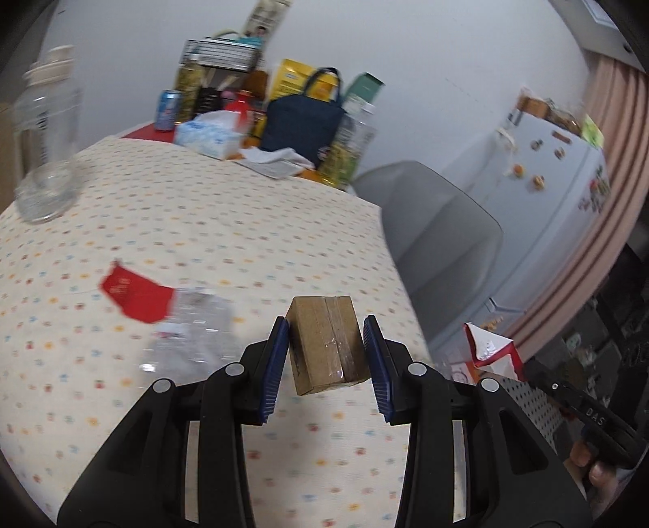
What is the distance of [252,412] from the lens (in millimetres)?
62

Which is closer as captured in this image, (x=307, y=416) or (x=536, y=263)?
(x=307, y=416)

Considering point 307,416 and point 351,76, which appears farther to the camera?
point 351,76

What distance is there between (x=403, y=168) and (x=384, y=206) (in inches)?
5.35

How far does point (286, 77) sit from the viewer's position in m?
0.62

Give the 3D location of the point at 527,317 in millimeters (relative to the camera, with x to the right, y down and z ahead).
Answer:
(1133, 319, 1026)

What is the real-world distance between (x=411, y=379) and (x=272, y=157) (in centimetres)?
59.9

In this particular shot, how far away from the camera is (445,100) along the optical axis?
2.734ft

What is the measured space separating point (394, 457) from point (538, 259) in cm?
97.9

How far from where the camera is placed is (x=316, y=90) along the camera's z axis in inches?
25.15

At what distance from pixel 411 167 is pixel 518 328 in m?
1.13

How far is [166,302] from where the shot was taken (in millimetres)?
197

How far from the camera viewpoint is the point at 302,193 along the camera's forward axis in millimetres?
499

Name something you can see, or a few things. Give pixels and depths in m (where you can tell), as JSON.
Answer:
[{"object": "small brown cardboard box", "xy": [327, 343], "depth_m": 0.111}, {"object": "fridge", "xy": [544, 179]}, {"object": "dotted tablecloth", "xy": [203, 228], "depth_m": 0.298}, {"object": "can", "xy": [167, 111], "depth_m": 0.467}, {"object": "crumpled clear plastic bottle", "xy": [195, 333]}, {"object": "upright clear bottle", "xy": [47, 134]}]

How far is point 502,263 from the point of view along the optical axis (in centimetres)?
88.1

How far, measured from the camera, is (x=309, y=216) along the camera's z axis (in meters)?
0.43

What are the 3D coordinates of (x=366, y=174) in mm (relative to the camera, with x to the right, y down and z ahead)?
(126, -254, 703)

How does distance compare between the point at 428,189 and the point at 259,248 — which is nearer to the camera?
the point at 259,248
